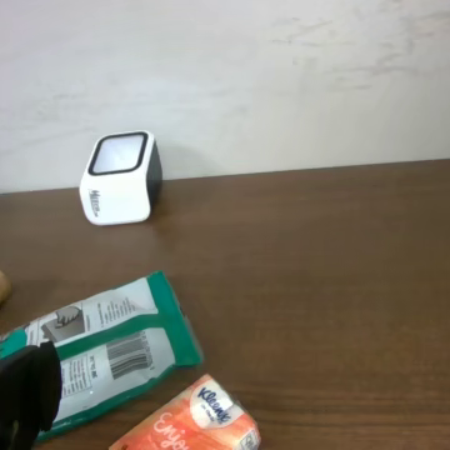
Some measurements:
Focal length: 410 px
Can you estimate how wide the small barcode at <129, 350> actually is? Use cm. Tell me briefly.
About 3.1 cm.
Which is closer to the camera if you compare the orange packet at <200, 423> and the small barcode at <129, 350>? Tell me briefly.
It looks like the orange packet is nearer.
